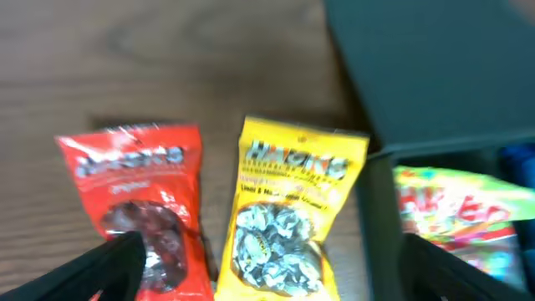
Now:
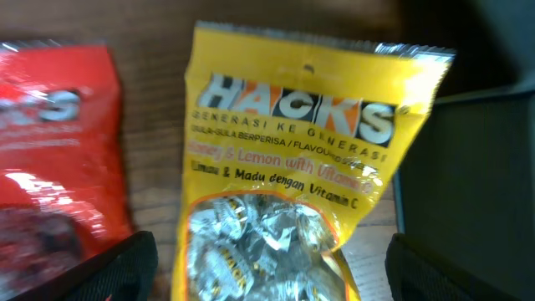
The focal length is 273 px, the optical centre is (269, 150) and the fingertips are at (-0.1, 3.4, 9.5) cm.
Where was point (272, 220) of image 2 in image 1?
[282, 219]
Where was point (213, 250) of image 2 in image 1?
[249, 235]
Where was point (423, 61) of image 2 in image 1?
[357, 137]
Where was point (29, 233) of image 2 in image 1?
[156, 217]
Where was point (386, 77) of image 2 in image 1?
[341, 145]
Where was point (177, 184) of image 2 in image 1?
[228, 202]
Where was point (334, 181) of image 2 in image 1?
[314, 197]
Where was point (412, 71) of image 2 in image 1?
[352, 142]
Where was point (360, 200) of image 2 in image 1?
[328, 207]
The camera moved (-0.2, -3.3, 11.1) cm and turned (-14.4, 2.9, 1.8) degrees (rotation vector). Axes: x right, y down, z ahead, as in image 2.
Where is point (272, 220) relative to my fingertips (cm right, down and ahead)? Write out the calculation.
Match in image 1: (282, 219)
Lens distortion: small
Corrected for the turn = (282, 219) rotated by (14.4, -2.9, -1.8) degrees = (269, 149)
Shift in y = 149 - 220 = -71 px
Pixels from centre = 149 - 150 = -1 px
Depth = (focal length * move down - pixels from centre * move ahead) / shift = (273 * (-3.3) - (-1) * 11.1) / (-71) = (-900.9 - (-11.1)) / (-71) = -889.8 / (-71) = 12.5 cm
Right of the camera = (x - centre x) * depth / focal length = (272 - 269) * 12.5 / 273 = 0.1 cm
Down from the camera = (y - centre y) * depth / focal length = (220 - 150) * 12.5 / 273 = 3.2 cm
From the fingertips = (right, down, depth) - fingertips = (0.1, 3.2, 12.5) - (-0.1, 3.4, 9.5) = (0.2, -0.2, 3.0) cm
If I closed now, would that point be between the fingertips? no
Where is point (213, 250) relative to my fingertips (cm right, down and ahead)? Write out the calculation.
Match in image 1: (249, 235)
Lens distortion: small
Corrected for the turn = (249, 235) rotated by (14.4, -2.9, -1.8) degrees = (238, 165)
Shift in y = 165 - 250 = -85 px
Pixels from centre = 165 - 150 = 15 px
Depth = (focal length * move down - pixels from centre * move ahead) / shift = (273 * (-3.3) - 15 * 11.1) / (-85) = (-900.9 - 166.5) / (-85) = -1067.4 / (-85) = 12.6 cm
Right of the camera = (x - centre x) * depth / focal length = (213 - 269) * 12.6 / 273 = -2.6 cm
Down from the camera = (y - centre y) * depth / focal length = (250 - 150) * 12.6 / 273 = 4.6 cm
From the fingertips = (right, down, depth) - fingertips = (-2.6, 4.6, 12.6) - (-0.1, 3.4, 9.5) = (-2.5, 1.2, 3.1) cm
If I closed now, would that point be between the fingertips? no
